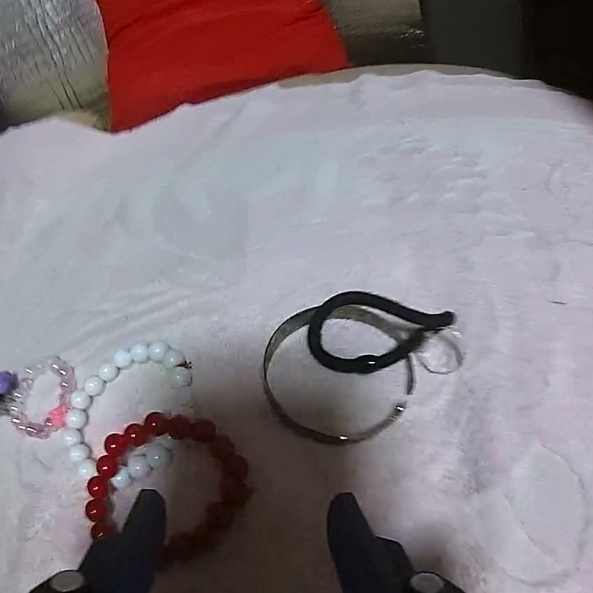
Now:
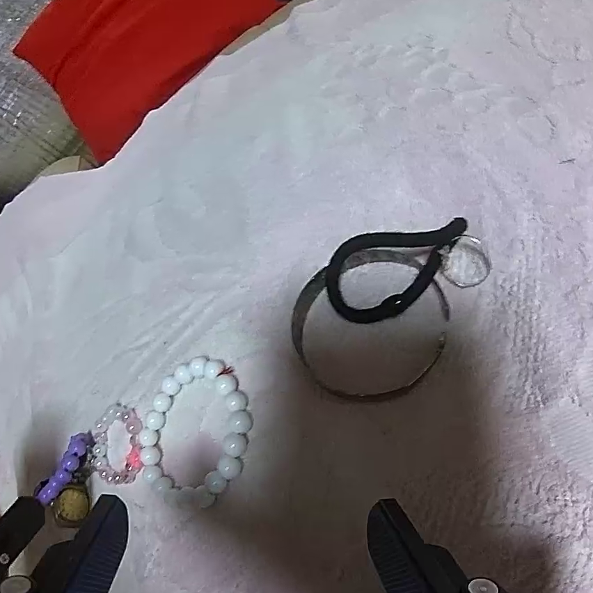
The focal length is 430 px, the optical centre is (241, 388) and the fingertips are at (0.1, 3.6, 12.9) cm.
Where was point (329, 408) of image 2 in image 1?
[275, 433]
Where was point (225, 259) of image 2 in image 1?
[213, 264]
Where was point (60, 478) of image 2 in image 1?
out of view
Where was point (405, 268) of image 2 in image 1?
[385, 336]
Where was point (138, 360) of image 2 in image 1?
[91, 324]
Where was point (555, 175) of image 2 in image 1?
[542, 309]
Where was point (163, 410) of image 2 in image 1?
[106, 379]
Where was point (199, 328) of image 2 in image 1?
[167, 317]
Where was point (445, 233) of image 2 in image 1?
[434, 320]
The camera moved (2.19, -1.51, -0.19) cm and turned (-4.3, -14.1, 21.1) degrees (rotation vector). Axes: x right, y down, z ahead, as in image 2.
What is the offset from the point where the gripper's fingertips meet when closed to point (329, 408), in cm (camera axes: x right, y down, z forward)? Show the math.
Match in image 1: (275, 433)
Lens distortion: small
Without the rotation = (275, 433) rotated by (4.3, 14.1, -21.1) degrees = (392, 367)
Parallax in x = 392 - 329 = 63 px
Pixels from centre = 392 - 241 = 151 px
Depth = (focal length * move right - pixels from centre * move ahead) / parallax = (430 * 2.19 - 151 * (-0.19)) / 63 = (941.7 - (-28.69)) / 63 = 970.39 / 63 = 15.4 cm
Right of the camera = (x - centre x) * depth / focal length = (329 - 241) * 15.4 / 430 = 3.2 cm
Down from the camera = (y - centre y) * depth / focal length = (408 - 388) * 15.4 / 430 = 0.7 cm
From the fingertips = (right, down, depth) - fingertips = (3.2, 0.7, 15.4) - (0.1, 3.6, 12.9) = (3.1, -2.9, 2.5) cm
If I closed now, would that point be between the fingertips? no
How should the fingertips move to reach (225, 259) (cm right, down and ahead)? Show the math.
Match in image 1: (213, 264)
Lens distortion: small
Without the rotation = (213, 264) rotated by (4.3, 14.1, -21.1) degrees = (268, 228)
Parallax in x = 268 - 225 = 43 px
Pixels from centre = 268 - 241 = 27 px
Depth = (focal length * move right - pixels from centre * move ahead) / parallax = (430 * 2.19 - 27 * (-0.19)) / 43 = (941.7 - (-5.13)) / 43 = 946.83 / 43 = 22.0 cm
Right of the camera: about -0.9 cm
Down from the camera: about -6.9 cm
From the fingertips = (right, down, depth) - fingertips = (-0.9, -6.9, 22.0) - (0.1, 3.6, 12.9) = (-1.0, -10.5, 9.1) cm
If I closed now, would that point be between the fingertips? no
